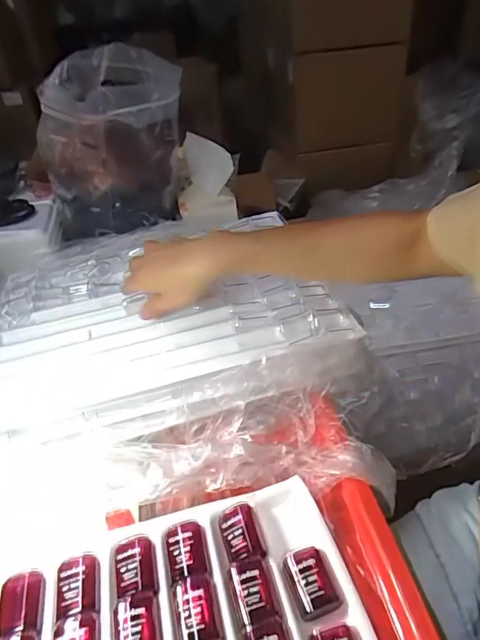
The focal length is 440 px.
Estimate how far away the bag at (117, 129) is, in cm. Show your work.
Endpoints: (109, 43), (108, 234)
Real size ≈ 27.3 cm
Size in the image = sqrt((109 - 108)^2 + (234 - 43)^2) = 191 px
Distance = focal length * real size / size in the image = 440 * 27.3 / 191 = 62.9 cm
